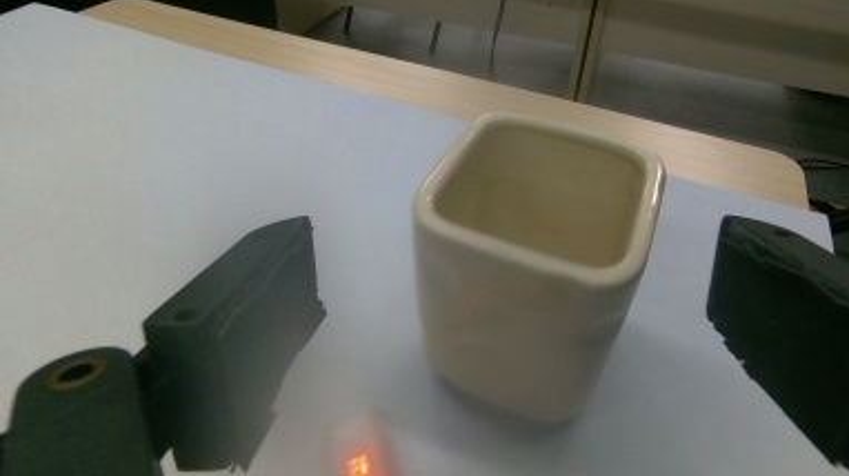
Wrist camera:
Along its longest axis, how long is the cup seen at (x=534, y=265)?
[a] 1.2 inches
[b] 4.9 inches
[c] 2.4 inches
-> [b] 4.9 inches
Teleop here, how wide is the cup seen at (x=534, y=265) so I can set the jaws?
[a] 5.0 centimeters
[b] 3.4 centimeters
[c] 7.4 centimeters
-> [c] 7.4 centimeters
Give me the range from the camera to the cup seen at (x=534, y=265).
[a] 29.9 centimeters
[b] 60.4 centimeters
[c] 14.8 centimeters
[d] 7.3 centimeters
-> [c] 14.8 centimeters
